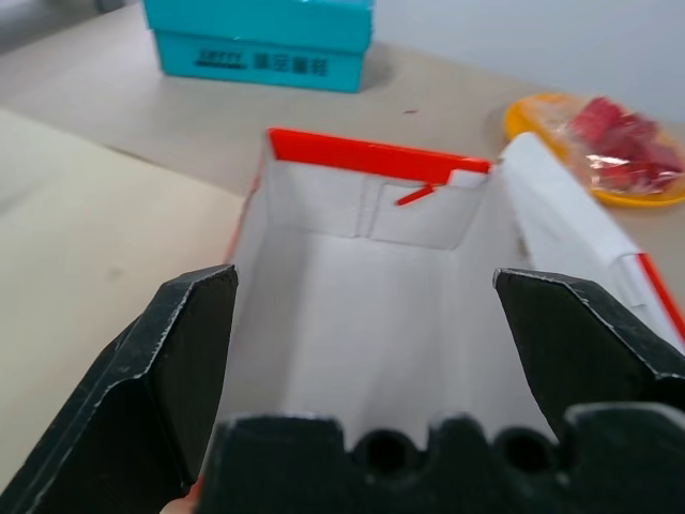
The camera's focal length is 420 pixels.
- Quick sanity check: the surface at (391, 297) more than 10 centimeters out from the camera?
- Yes.
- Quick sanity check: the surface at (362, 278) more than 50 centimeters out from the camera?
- No.
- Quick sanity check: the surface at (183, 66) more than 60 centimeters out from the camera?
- No.
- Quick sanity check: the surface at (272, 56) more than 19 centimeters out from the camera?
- Yes.
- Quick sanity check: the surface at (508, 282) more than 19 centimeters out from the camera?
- No.
